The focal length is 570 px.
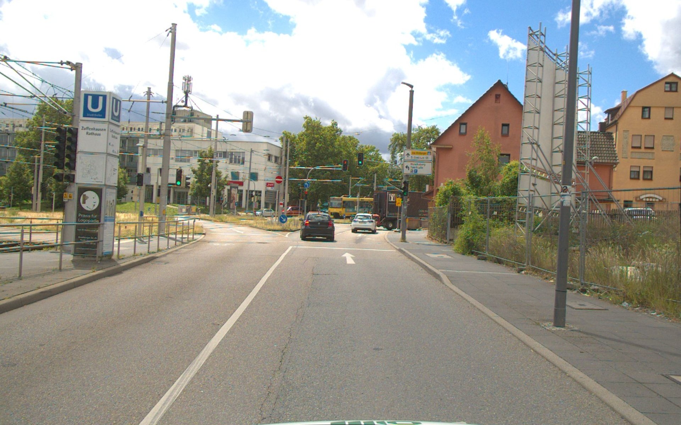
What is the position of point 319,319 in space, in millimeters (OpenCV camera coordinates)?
(-379, 1480, 8060)

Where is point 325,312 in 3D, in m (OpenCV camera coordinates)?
(-0.32, 1.50, 8.69)

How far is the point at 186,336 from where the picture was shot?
22.2ft

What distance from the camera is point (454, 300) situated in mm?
10174

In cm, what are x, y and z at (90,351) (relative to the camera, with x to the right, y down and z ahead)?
(-268, 143, 600)

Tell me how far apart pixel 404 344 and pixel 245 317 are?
2.53 metres

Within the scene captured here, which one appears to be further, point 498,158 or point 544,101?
point 498,158

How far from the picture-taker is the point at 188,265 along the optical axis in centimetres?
1491

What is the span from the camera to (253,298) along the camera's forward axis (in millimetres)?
9715

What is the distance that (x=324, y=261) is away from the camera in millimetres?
17066

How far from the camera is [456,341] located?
6.94m

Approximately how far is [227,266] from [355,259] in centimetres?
495

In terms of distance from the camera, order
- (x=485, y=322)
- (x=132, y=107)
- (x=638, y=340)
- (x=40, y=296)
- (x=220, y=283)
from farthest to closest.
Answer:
(x=132, y=107), (x=220, y=283), (x=40, y=296), (x=485, y=322), (x=638, y=340)

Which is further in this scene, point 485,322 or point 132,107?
point 132,107

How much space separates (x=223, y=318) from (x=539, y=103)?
16.0m

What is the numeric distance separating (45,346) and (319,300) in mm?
4531

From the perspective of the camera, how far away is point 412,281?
1282 centimetres

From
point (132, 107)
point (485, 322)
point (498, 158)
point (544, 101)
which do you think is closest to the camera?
point (485, 322)

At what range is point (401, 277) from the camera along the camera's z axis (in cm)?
1367

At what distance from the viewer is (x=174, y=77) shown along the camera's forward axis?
2894cm

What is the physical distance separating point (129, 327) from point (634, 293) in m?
8.29

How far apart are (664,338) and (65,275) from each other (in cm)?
1020
